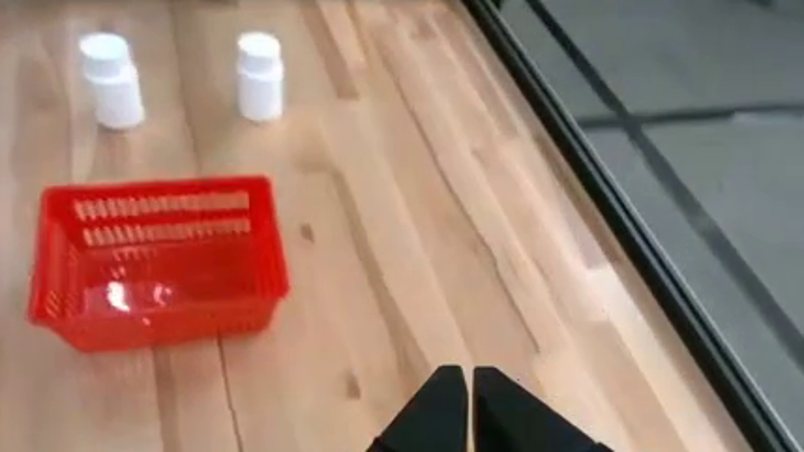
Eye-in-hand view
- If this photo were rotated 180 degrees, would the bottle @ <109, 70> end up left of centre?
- No.
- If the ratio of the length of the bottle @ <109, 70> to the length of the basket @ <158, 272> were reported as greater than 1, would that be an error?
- Yes.
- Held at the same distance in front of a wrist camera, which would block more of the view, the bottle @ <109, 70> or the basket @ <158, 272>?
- The basket.
